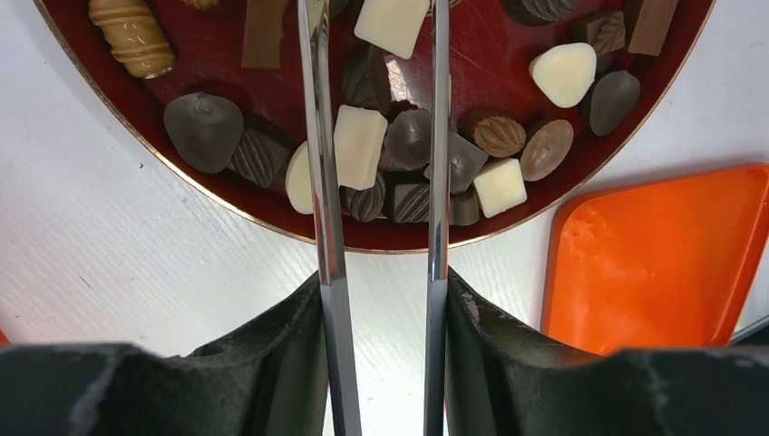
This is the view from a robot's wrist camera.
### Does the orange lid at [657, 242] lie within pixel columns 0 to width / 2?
no

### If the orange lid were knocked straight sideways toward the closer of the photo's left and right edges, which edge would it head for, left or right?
right

